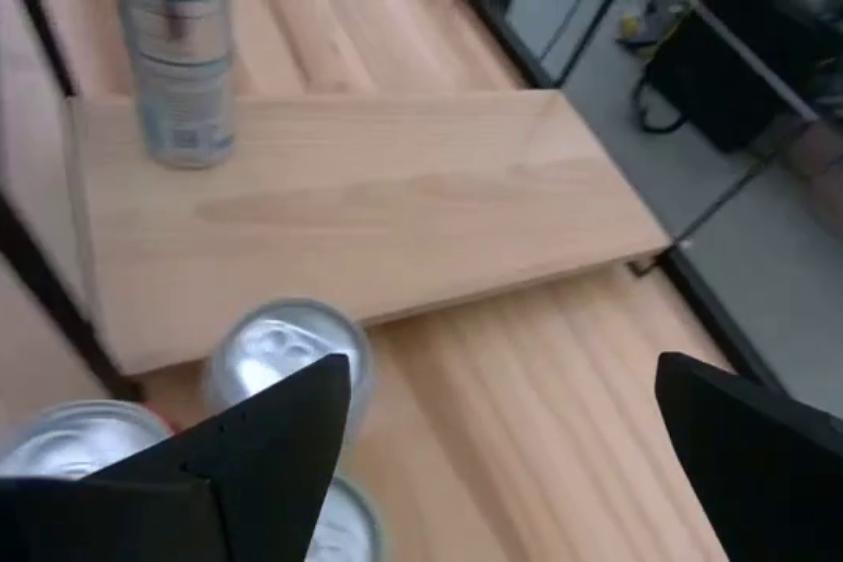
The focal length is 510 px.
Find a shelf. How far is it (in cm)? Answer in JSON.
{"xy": [387, 197], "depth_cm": 35.8}
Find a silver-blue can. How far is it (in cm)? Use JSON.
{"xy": [177, 77], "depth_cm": 26.1}
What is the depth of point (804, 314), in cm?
190.5
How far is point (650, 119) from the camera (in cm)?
228.1
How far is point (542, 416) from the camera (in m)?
0.35
